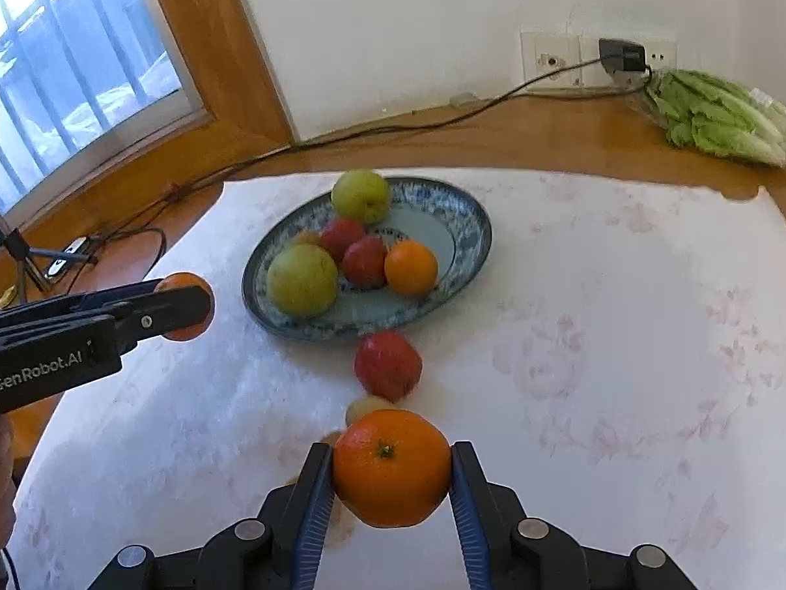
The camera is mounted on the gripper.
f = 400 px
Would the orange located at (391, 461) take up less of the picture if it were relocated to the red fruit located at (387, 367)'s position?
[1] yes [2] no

[1] yes

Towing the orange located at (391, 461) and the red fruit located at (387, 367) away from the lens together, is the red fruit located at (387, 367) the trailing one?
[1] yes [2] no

[2] no

